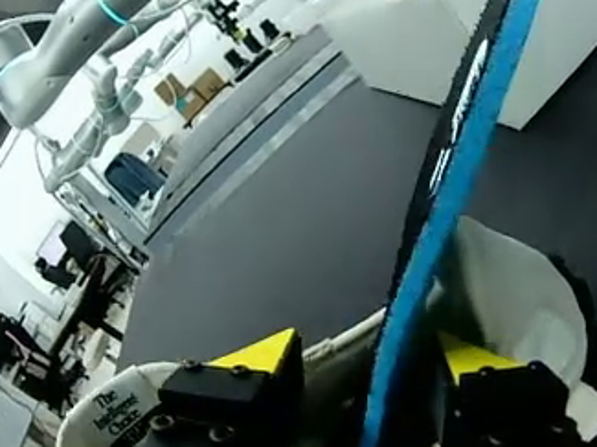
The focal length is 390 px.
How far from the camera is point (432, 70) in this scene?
346mm

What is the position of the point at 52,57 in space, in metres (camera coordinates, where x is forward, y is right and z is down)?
(0.440, -0.370, -0.222)

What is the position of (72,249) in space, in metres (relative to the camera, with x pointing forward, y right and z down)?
(1.891, -1.271, 0.165)

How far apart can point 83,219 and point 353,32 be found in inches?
73.77

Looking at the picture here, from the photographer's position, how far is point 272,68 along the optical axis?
1760mm

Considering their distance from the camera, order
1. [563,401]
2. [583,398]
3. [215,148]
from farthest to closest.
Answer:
[215,148] > [583,398] > [563,401]

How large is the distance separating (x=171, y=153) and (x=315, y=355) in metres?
4.454

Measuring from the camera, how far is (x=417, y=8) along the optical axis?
266 mm

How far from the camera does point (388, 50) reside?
404mm

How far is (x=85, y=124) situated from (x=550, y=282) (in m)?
1.862

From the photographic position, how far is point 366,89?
622mm

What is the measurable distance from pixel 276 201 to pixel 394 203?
24.8 centimetres

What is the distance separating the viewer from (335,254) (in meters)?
0.372

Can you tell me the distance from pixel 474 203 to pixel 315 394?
20.6 cm

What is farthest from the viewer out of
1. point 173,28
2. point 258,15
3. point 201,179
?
point 258,15

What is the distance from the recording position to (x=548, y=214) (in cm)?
21.7

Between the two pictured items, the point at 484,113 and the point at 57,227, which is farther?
the point at 57,227

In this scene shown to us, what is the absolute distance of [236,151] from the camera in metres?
1.086

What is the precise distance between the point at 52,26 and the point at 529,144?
611mm

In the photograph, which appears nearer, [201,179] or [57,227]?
[201,179]

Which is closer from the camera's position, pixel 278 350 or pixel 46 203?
pixel 278 350

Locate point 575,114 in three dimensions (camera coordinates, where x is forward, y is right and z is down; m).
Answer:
(0.243, 0.221, -0.086)

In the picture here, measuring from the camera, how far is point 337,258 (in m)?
0.365
